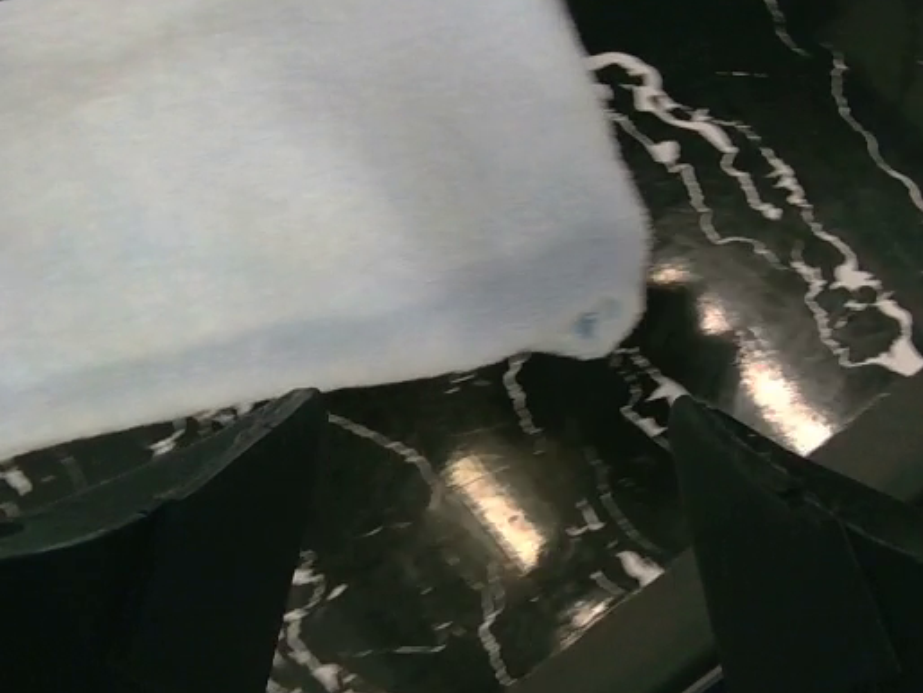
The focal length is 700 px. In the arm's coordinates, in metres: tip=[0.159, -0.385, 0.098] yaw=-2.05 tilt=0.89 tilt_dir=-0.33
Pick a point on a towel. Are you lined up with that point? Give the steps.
Towel: pixel (290, 149)
Where the gripper would land if it went straight down: (545, 388)
Gap right in the image ~ -0.082 m
Gap up in the image ~ 0.078 m
Image right, in the arm's axes = (cos(yaw), sin(yaw)) = (cos(-2.05), sin(-2.05)) = (-0.461, -0.887)
Image up, in the arm's axes = (-sin(yaw), cos(yaw)) = (0.887, -0.461)
Move = gap right * image right + gap up * image up = -0.082 * (-0.461, -0.887) + 0.078 * (0.887, -0.461) = (0.107, 0.037) m
New position = tip + move = (0.159, -0.385) + (0.107, 0.037) = (0.266, -0.348) m
Length of the move = sqrt(0.107**2 + 0.037**2) = 0.113 m
Lined up (within 0.02 m)? 0.113 >= 0.02, so no
